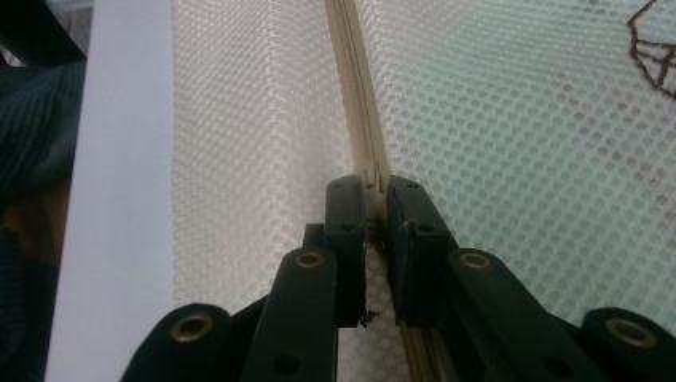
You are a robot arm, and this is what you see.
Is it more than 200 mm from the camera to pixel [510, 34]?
No.
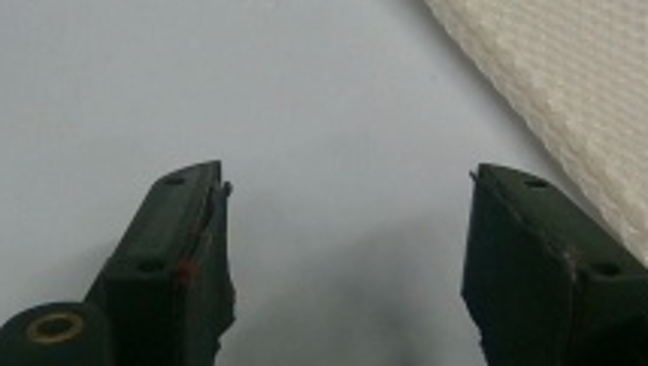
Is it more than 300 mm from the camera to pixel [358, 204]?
No.
